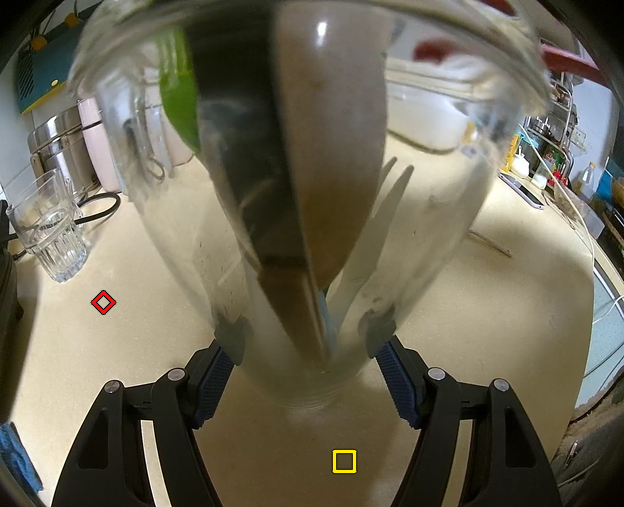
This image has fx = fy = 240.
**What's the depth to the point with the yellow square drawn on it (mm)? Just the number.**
99

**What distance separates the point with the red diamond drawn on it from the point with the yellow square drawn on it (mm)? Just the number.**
231

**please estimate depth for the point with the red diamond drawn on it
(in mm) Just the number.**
162

